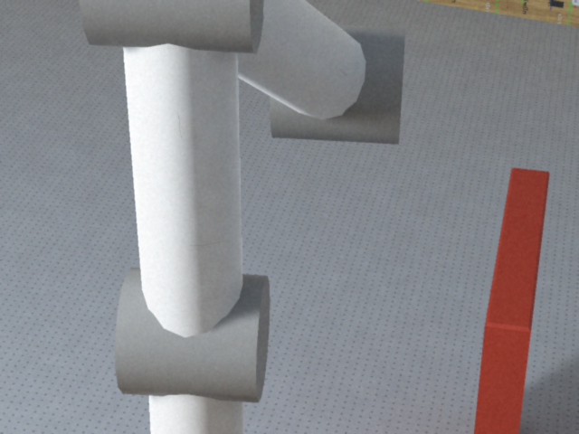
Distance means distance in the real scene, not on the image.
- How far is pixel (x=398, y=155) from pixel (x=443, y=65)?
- 0.54 m
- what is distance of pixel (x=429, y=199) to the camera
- 3.06 m
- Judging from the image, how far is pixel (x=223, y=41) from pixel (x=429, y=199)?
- 2.37 m
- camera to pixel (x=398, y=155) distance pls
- 3.24 m
